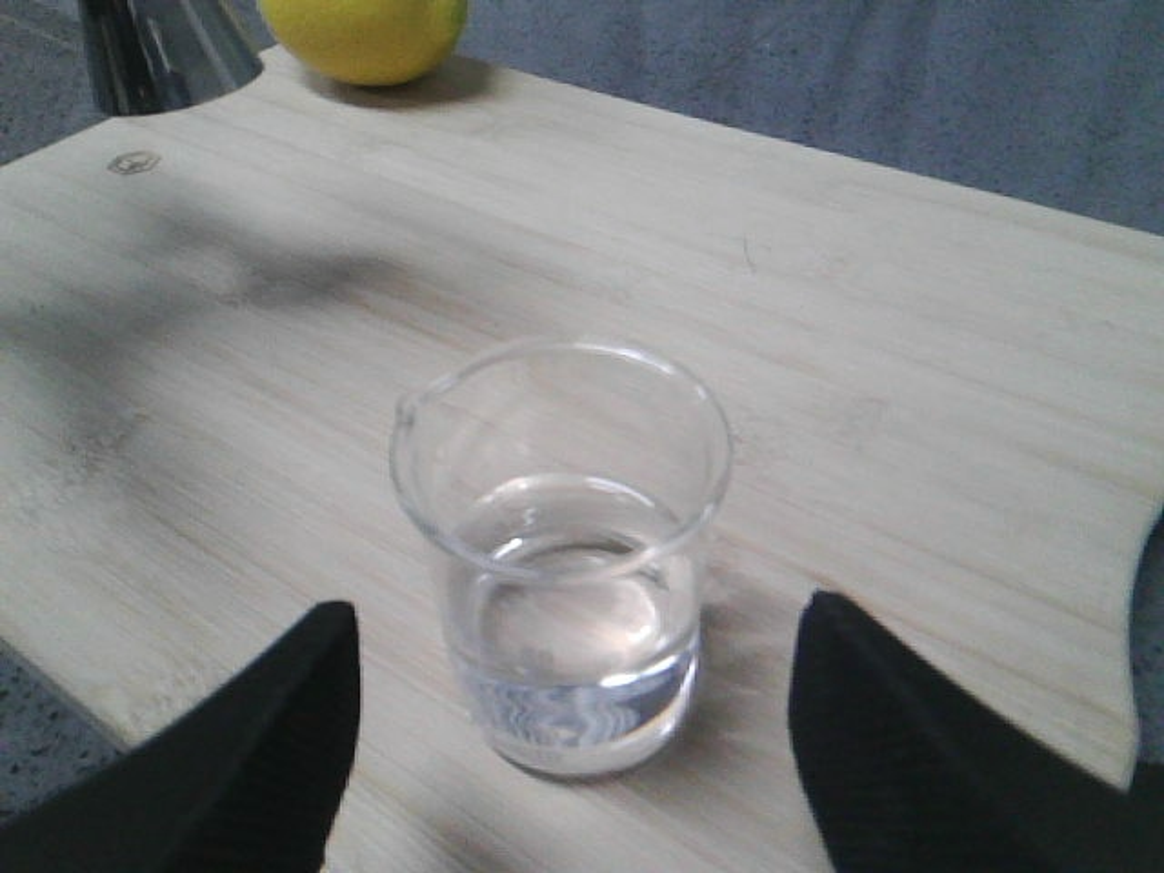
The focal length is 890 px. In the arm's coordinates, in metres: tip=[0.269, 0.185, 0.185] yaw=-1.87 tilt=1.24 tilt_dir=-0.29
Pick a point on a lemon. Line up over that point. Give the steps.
Lemon: pixel (353, 40)
Going straight down, the gripper lands at: (604, 826)
Error right in the image ~ -0.080 m
Error up in the image ~ 0.272 m
Image right, in the arm's axes = (cos(yaw), sin(yaw)) = (cos(-1.87), sin(-1.87)) = (-0.295, -0.956)
Image up, in the arm's axes = (-sin(yaw), cos(yaw)) = (0.956, -0.295)
Move = error right * image right + error up * image up = -0.080 * (-0.295, -0.956) + 0.272 * (0.956, -0.295) = (0.284, -0.004) m
Target = tip + move = (0.269, 0.185) + (0.284, -0.004) = (0.553, 0.181) m
Length of the move = sqrt(0.284**2 + (-0.004)**2) = 0.284 m
Lined up before moving (within 0.02 m)? 0.284 >= 0.02, so no
